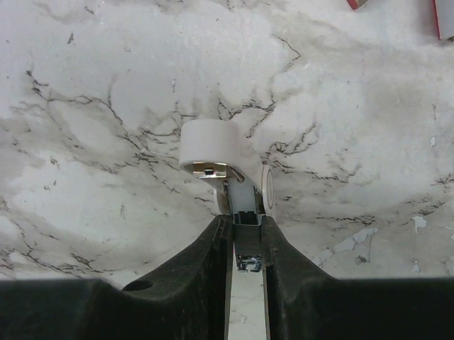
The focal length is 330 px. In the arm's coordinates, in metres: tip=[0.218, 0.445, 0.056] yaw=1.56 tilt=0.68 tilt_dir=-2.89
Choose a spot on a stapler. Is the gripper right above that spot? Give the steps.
Stapler: pixel (208, 144)
Where the gripper would land: (247, 222)
Offset right in the picture ≈ -0.004 m
Offset up in the picture ≈ 0.039 m
Picture right, in the arm's axes = (cos(yaw), sin(yaw)) = (cos(1.56), sin(1.56)) = (0.011, 1.000)
Picture up, in the arm's axes = (-sin(yaw), cos(yaw)) = (-1.000, 0.011)
Move = offset right × picture right + offset up × picture up = -0.004 × (0.011, 1.000) + 0.039 × (-1.000, 0.011) = (-0.039, -0.004) m
Target = tip + move = (0.218, 0.445) + (-0.039, -0.004) = (0.179, 0.441) m
Distance to move = √((-0.039)² + (-0.004)²) = 0.039 m
Lined up (within 0.02 m)? 0.039 ≥ 0.02, so no
